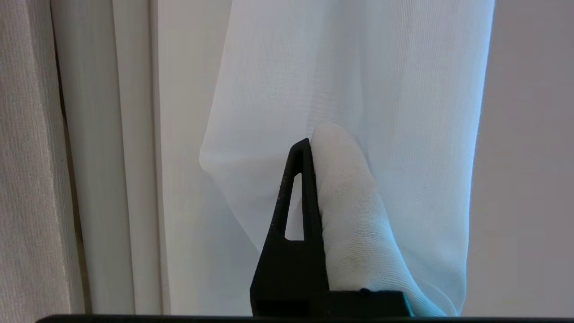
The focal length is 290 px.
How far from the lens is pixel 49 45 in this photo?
17.4 cm

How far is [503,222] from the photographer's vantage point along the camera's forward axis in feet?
0.655

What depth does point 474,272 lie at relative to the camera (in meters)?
0.215

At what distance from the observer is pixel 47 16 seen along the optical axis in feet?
0.564

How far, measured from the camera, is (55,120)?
18.8cm

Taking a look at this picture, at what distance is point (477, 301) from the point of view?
0.218 m

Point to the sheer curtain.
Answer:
(358, 67)

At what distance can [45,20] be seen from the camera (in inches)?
6.73
